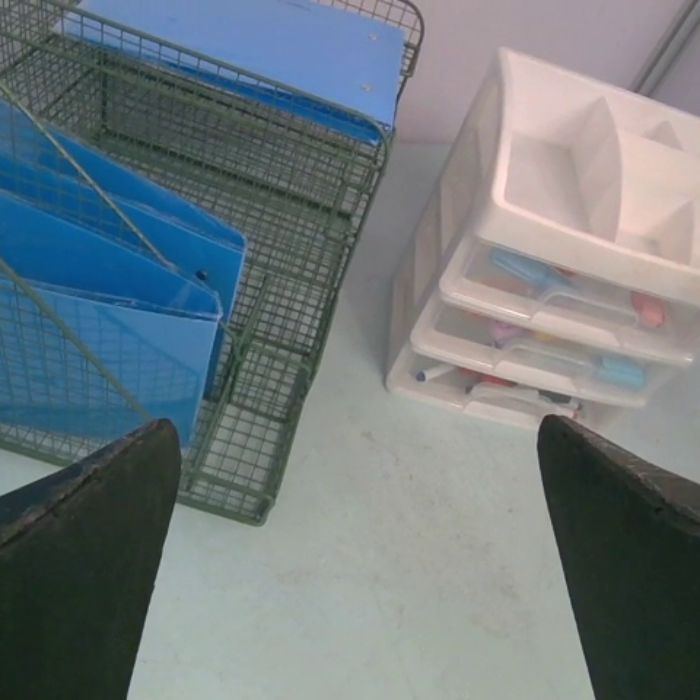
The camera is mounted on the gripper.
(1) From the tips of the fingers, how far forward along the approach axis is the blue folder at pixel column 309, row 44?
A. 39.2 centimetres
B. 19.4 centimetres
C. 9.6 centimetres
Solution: A.
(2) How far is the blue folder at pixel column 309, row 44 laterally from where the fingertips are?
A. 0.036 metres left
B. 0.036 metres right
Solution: A.
